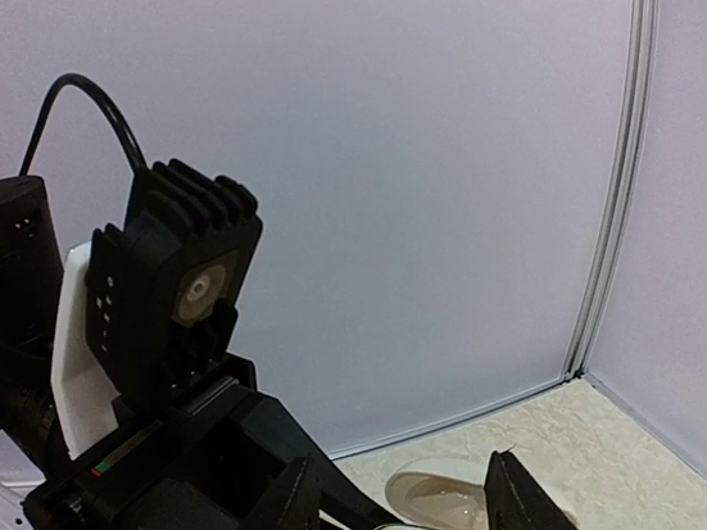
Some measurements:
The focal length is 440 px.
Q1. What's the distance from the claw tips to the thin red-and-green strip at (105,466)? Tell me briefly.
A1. roughly 3.3 inches

